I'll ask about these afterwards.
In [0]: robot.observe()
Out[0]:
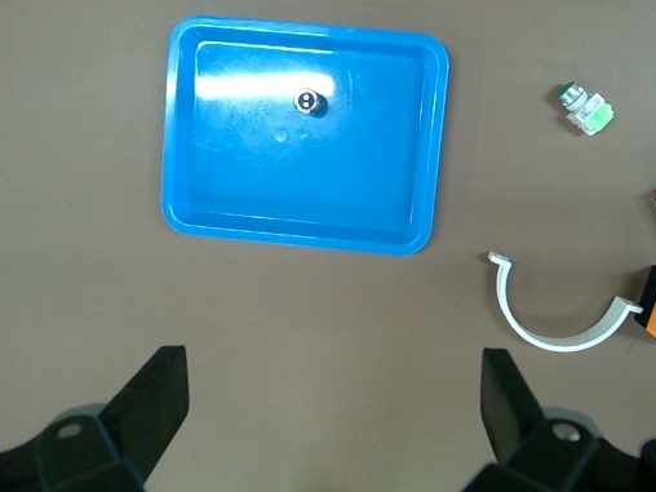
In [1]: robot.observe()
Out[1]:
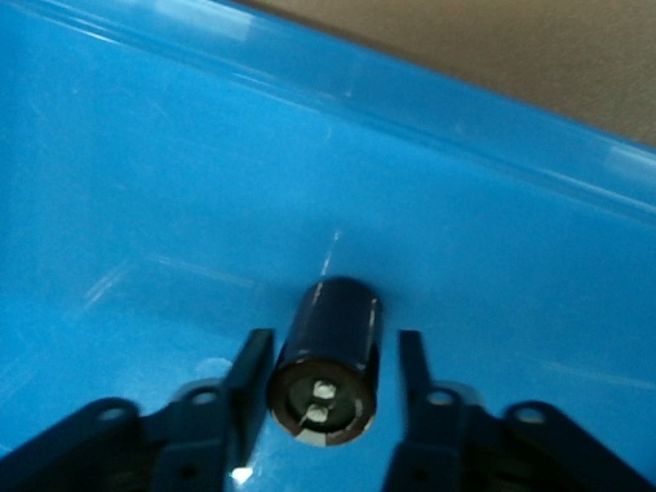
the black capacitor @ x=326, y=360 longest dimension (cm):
4.9
